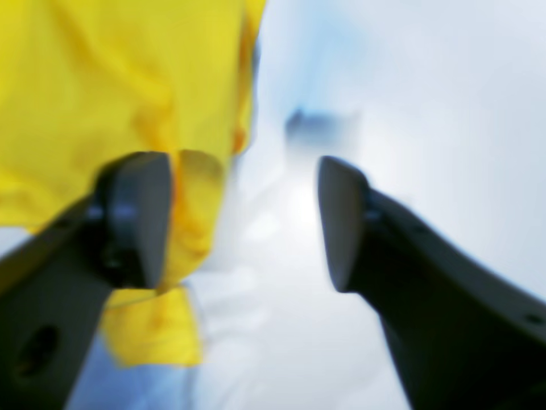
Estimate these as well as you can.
Say the depth of the point at (474,21).
=> 152 mm
From where this photo was taken, how far away is the point at (414,225)?
=> 78 mm
What is the distance between the camera and the point at (49,239)?
=> 66 mm
Where along the depth axis is the point at (517,51), counting from the camera?
=> 158 mm
which is deeper the point at (383,106) or the point at (181,381)
=> the point at (181,381)
For this image, determine the depth of the point at (173,335).
=> 223 mm
